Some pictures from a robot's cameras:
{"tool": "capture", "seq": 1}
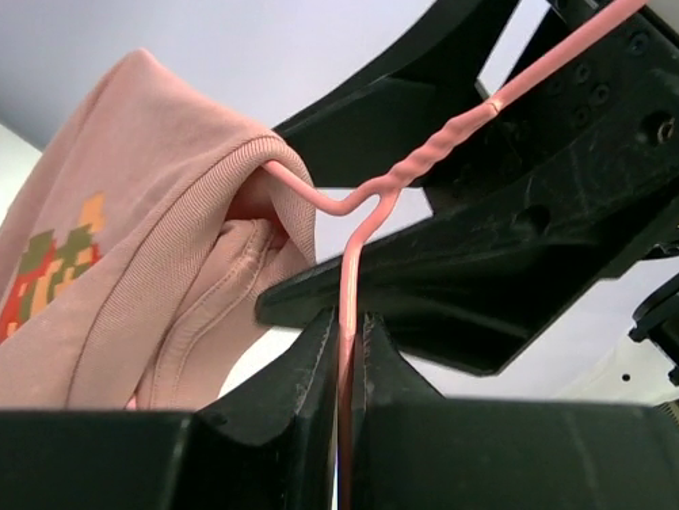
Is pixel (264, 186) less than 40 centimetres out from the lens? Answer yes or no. Yes
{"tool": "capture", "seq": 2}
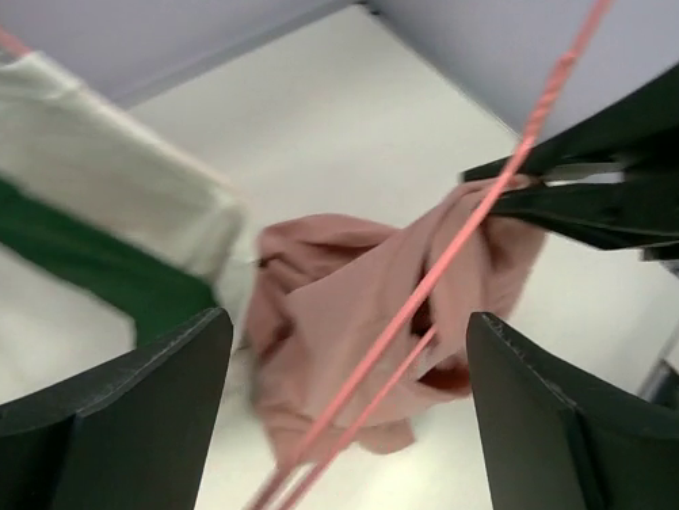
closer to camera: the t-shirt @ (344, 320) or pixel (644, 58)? t-shirt @ (344, 320)
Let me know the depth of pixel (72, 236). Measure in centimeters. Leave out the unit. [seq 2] 28.5
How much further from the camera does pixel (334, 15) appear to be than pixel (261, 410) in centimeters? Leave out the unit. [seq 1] 55.6
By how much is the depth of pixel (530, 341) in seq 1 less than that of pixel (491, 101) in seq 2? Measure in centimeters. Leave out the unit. 69.6
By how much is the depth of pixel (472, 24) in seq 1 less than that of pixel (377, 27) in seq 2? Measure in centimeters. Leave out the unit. 69.8
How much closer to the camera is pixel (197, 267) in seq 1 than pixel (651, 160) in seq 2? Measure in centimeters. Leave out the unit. 2.7
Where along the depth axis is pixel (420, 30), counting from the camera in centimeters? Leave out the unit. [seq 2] 88.0
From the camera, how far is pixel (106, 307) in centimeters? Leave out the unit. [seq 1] 17.3
